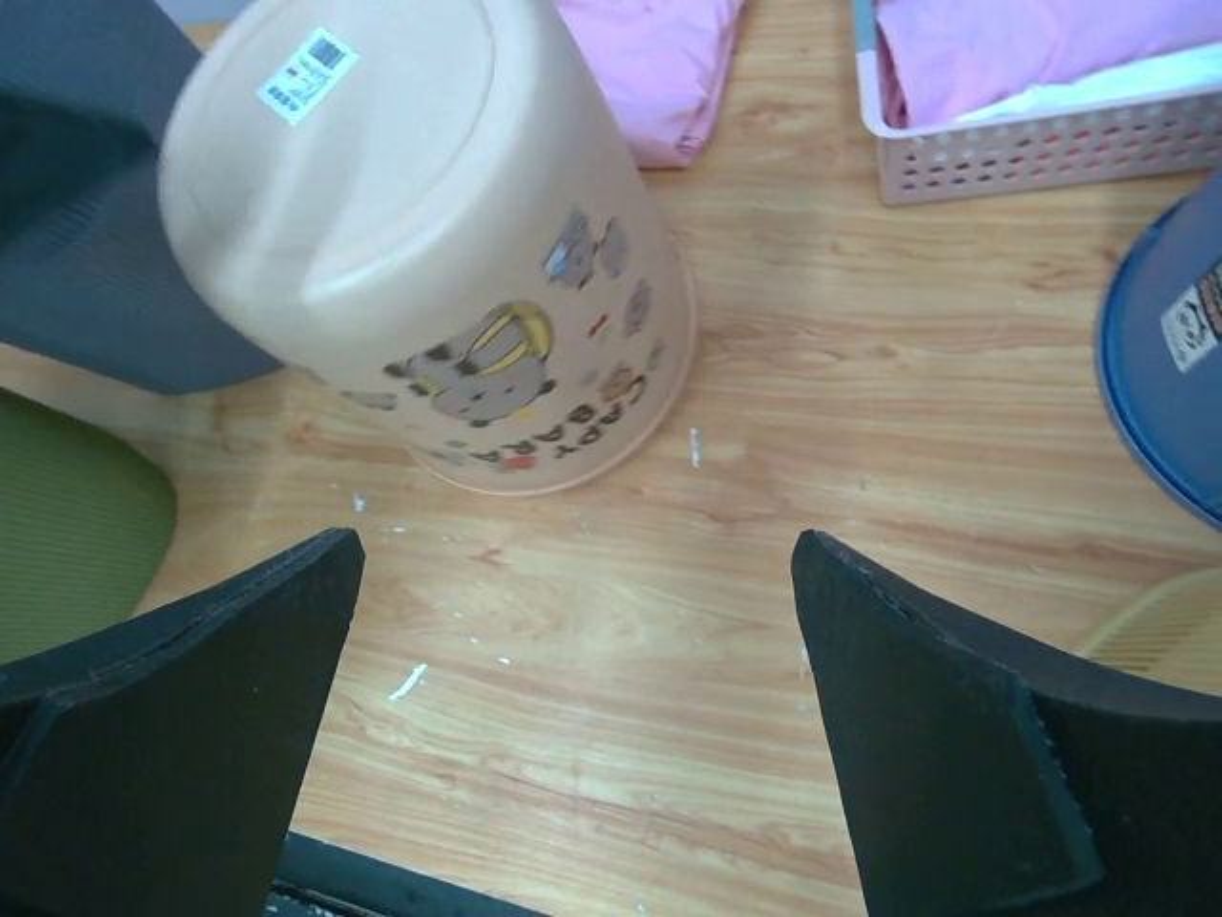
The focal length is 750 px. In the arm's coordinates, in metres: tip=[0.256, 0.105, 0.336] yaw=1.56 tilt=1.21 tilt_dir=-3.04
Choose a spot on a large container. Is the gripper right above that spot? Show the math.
Large container: at (405, 199)
Going straight down, the gripper lands at: (744, 653)
Offset right in the image: about -0.096 m
Offset up in the image: about 0.158 m
Image right, in the arm's axes = (cos(yaw), sin(yaw)) = (cos(1.56), sin(1.56)) = (0.011, 1.000)
Image up, in the arm's axes = (-sin(yaw), cos(yaw)) = (-1.000, 0.011)
Move = offset right * image right + offset up * image up = -0.096 * (0.011, 1.000) + 0.158 * (-1.000, 0.011) = (-0.159, -0.094) m
Goal = tip + move = (0.256, 0.105) + (-0.159, -0.094) = (0.097, 0.011) m
Distance to move = sqrt((-0.159)^2 + (-0.094)^2) = 0.185 m
Lined up (within 0.02 m)? 0.185 >= 0.02, so no
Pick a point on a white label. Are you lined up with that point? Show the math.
White label: at (325, 58)
Going straight down, the gripper lands at: (744, 653)
Offset right in the image: about -0.143 m
Offset up in the image: about 0.242 m
Image right, in the arm's axes = (cos(yaw), sin(yaw)) = (cos(1.56), sin(1.56)) = (0.011, 1.000)
Image up, in the arm's axes = (-sin(yaw), cos(yaw)) = (-1.000, 0.011)
Move = offset right * image right + offset up * image up = -0.143 * (0.011, 1.000) + 0.242 * (-1.000, 0.011) = (-0.244, -0.140) m
Goal = tip + move = (0.256, 0.105) + (-0.244, -0.140) = (0.012, -0.035) m
Distance to move = sqrt((-0.244)^2 + (-0.140)^2) = 0.281 m
Lined up (within 0.02 m)? 0.281 >= 0.02, so no
